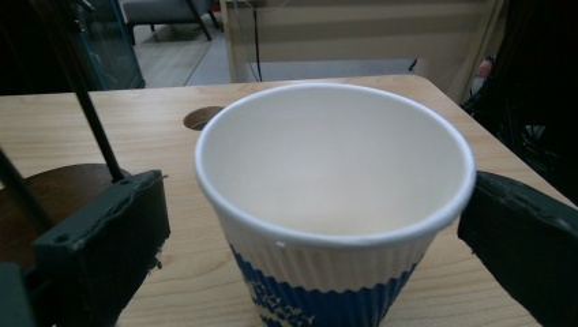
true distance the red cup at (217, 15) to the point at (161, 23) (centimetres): no red cup in this image
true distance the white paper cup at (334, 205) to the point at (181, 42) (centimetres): 319.4
